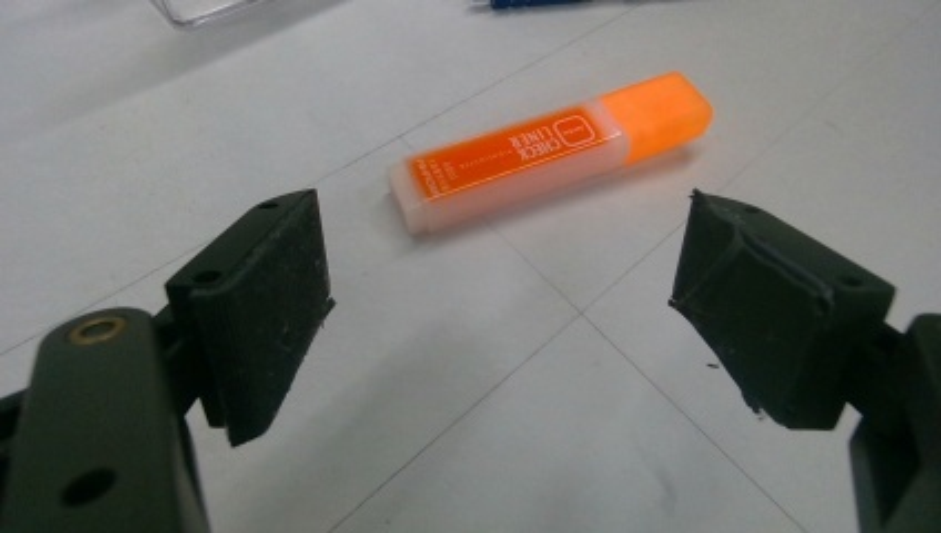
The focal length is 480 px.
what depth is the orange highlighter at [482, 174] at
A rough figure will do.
6 inches.
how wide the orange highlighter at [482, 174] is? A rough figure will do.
1 inch.
